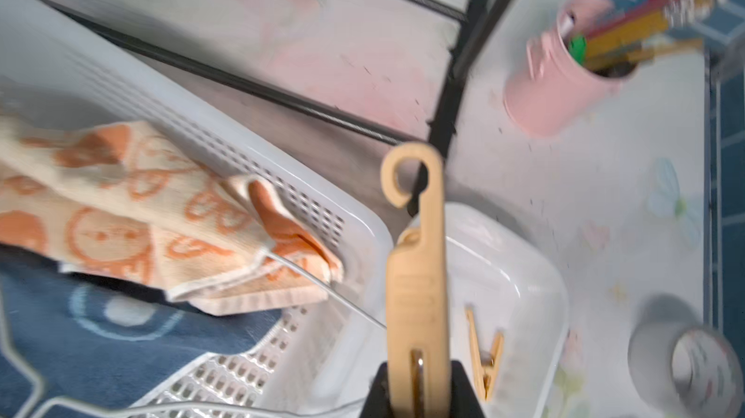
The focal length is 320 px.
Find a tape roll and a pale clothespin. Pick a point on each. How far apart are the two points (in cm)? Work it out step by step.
Tape roll: at (683, 360), depth ≈ 35.0 cm
Pale clothespin: at (486, 368), depth ≈ 31.0 cm
Difference in the image plane ≈ 22.9 cm
Depth difference = 35.0 - 31.0 = 4.0 cm
Total distance = sqrt(difference in the image plane^2 + depth difference^2) = sqrt(22.9^2 + 4.0^2) = 23.2 cm
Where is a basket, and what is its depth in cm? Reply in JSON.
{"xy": [66, 79], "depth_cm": 26.3}
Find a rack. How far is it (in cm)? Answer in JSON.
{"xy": [473, 38], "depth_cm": 30.3}
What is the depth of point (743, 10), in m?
0.443
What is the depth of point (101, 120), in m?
0.298
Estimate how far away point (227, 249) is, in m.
0.228
